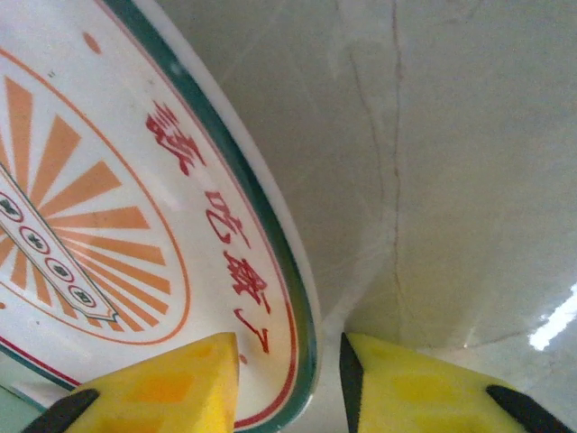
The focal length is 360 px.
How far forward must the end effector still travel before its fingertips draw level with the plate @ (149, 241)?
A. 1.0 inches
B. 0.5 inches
B
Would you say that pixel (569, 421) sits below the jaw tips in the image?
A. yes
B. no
A
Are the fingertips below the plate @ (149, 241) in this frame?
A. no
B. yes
B
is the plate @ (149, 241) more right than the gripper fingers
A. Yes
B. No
B
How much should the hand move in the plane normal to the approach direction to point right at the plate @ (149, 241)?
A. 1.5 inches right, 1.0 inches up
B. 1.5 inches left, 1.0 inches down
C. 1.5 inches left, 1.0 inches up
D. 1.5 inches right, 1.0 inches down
C
